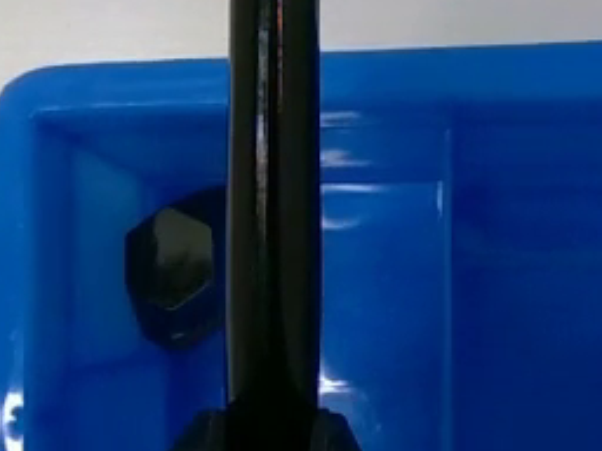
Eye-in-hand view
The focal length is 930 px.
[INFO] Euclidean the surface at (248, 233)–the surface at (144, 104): 2.5 inches
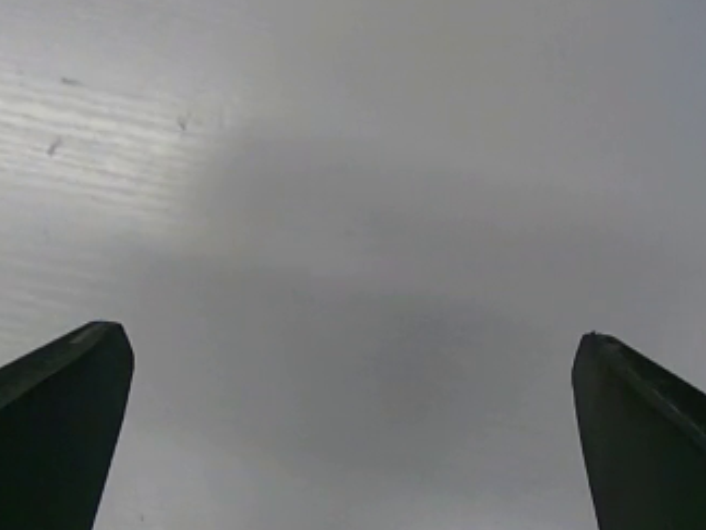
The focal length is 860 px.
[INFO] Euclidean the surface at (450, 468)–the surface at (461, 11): 7.7 inches
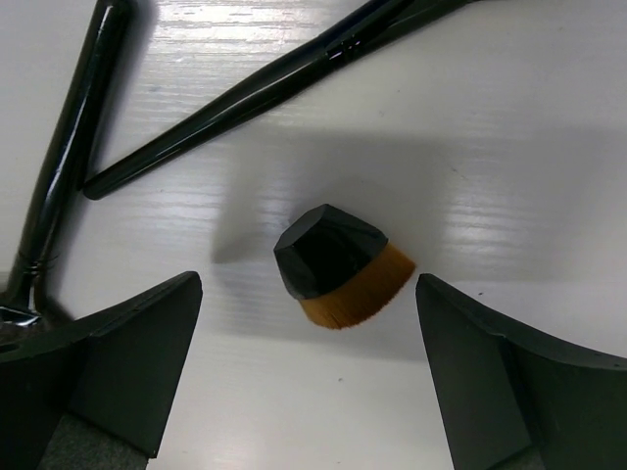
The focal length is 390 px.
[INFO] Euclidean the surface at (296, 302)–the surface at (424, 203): 2.7 inches
